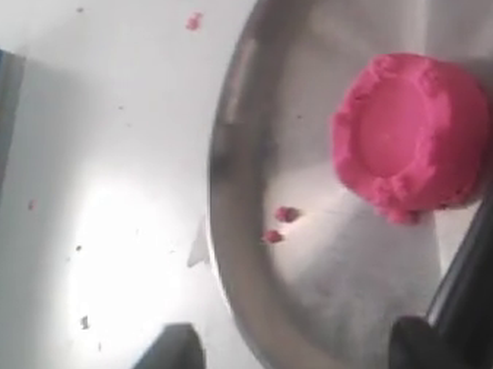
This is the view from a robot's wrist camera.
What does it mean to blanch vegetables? Boil briefly, then chill in ice water
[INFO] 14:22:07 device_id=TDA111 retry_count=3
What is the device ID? TDA111
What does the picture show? A round pink dough-like lump sits in a shiny metal dish on a white surface, with small crumbs scattered around.
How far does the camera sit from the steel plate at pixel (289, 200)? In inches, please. 14.3 in or so.
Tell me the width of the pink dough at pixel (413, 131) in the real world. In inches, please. Approximately 2.8 in.
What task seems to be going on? A gripper seems to be picking up or placing a soft molded lump in a dish.
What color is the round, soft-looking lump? The lump is bright pink.
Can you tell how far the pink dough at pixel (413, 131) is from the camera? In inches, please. About 11.4 in from the camera.
